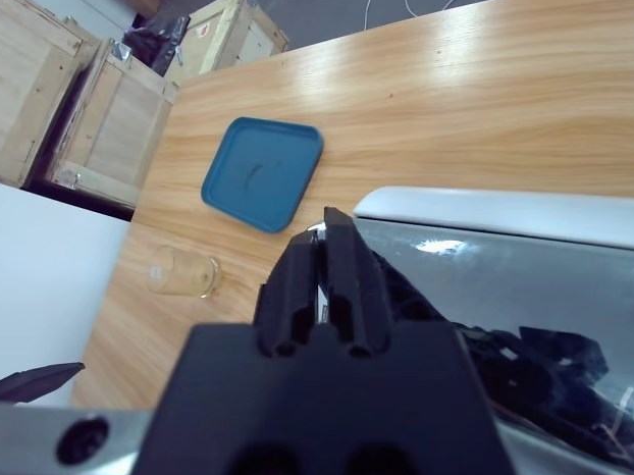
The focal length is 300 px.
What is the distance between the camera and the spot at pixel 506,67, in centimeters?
30 centimeters
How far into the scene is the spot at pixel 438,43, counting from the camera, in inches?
14 inches
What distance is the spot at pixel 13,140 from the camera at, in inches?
37 inches
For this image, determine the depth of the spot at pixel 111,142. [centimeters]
92 centimeters
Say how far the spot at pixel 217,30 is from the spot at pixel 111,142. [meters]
0.65 meters
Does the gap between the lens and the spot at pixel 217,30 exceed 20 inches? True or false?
True
